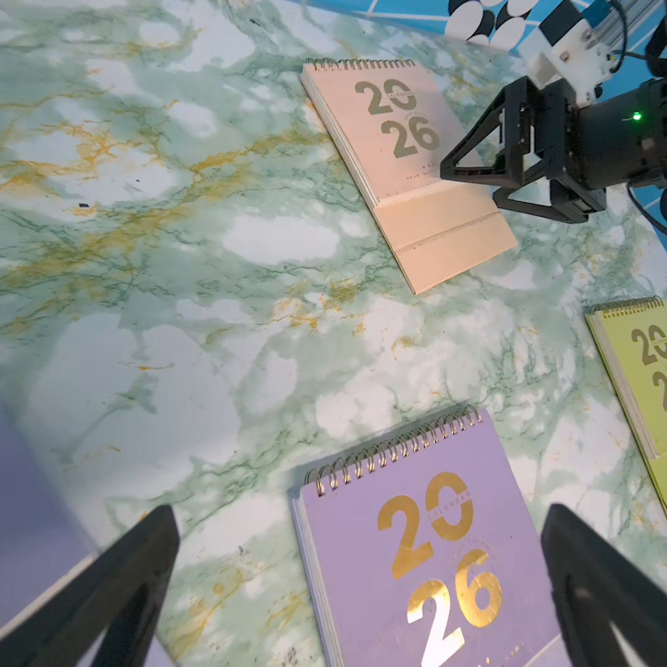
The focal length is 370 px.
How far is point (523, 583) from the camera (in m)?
0.239
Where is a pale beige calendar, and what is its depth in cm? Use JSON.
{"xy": [388, 119], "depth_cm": 35.5}
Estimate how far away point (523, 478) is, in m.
0.288
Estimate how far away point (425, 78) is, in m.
0.410
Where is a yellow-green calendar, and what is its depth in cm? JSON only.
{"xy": [648, 357], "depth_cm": 39.5}
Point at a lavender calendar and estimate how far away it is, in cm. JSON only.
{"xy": [422, 554], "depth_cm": 22.0}
